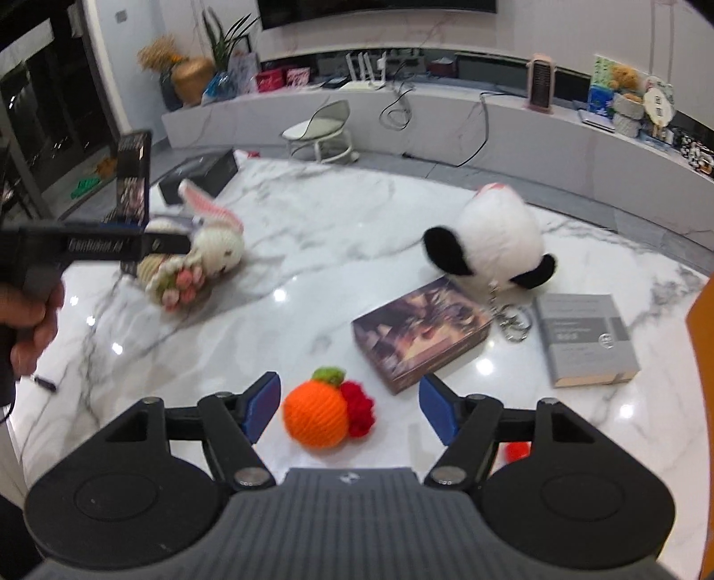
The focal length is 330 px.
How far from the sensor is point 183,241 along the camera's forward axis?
0.742ft

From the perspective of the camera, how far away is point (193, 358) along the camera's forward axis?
0.852ft

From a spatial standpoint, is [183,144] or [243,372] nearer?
[243,372]

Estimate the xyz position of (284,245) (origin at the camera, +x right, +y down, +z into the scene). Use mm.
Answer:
(-71, -59, 352)

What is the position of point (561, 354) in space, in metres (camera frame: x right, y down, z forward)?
(0.151, 0.039, 0.204)

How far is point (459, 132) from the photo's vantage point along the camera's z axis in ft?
3.908

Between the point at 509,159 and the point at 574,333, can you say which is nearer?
the point at 574,333

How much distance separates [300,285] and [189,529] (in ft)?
0.895

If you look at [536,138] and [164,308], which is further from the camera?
[536,138]

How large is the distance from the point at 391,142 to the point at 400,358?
1.392 meters

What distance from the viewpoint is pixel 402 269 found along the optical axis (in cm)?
30.3

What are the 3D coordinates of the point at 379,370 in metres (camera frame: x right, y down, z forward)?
(0.020, 0.048, 0.225)

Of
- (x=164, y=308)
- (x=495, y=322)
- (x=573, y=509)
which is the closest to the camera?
(x=573, y=509)

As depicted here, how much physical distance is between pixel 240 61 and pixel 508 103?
1.573m

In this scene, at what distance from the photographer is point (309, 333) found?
0.265 metres

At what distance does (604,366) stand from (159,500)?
26.2cm

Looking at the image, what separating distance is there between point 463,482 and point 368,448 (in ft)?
0.505

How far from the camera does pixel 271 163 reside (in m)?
0.519

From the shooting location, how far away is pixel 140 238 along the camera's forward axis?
0.561 ft

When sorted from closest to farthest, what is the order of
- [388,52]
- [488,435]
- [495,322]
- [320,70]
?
[488,435] < [495,322] < [388,52] < [320,70]

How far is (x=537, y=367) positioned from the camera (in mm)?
217

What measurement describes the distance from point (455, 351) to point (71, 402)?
1.168 feet

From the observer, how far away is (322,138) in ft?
4.112
